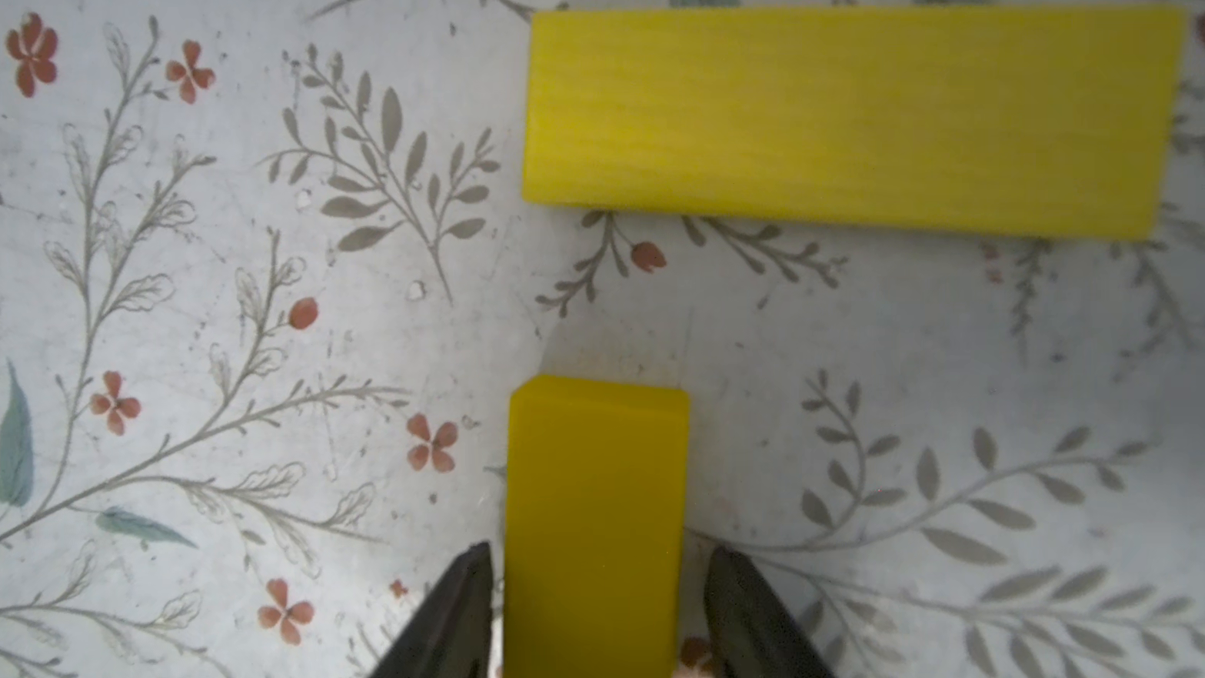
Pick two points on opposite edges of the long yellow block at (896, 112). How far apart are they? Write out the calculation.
Real span ≈ 8.8 cm
Edge pixels: (528, 98), (1169, 123)
Span in pixels = √((1169 − 528)² + (123 − 98)²) = 641 px
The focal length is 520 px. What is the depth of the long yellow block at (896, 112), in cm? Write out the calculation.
Distance from the camera = focal length × real span ÷ span in pixels = 520 × 8.8 ÷ 641 = 7.1 cm
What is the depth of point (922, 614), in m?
0.090
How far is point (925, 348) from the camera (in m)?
0.087
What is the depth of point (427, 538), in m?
0.109
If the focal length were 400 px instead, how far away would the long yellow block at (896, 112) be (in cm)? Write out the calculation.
Distance from the camera = focal length × real span ÷ span in pixels = 400 × 8.8 ÷ 641 = 5.5 cm
